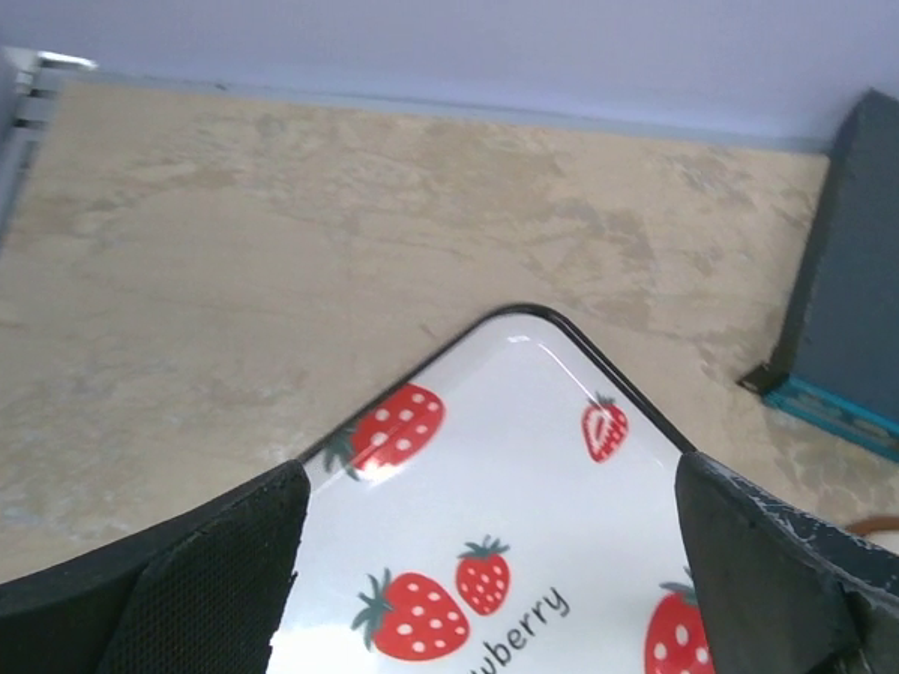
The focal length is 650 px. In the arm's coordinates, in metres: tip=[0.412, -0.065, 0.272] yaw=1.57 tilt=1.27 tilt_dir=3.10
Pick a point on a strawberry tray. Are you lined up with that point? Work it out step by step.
Strawberry tray: pixel (491, 599)
Where the gripper would land if it went straight down: (454, 582)
Error right in the picture ≈ 0.022 m
Error up in the picture ≈ -0.009 m
Picture right, in the arm's axes = (cos(yaw), sin(yaw)) = (cos(1.57), sin(1.57)) = (0.001, 1.000)
Picture up, in the arm's axes = (-sin(yaw), cos(yaw)) = (-1.000, 0.001)
Move = error right × picture right + error up × picture up = 0.022 × (0.001, 1.000) + (-0.009) × (-1.000, 0.001) = (0.009, 0.022) m
New position = tip + move = (0.412, -0.065) + (0.009, 0.022) = (0.421, -0.043) m
Length of the move = √(0.009² + 0.022²) = 0.024 m
Lined up (within 0.02 m)? 0.024 ≥ 0.02, so no
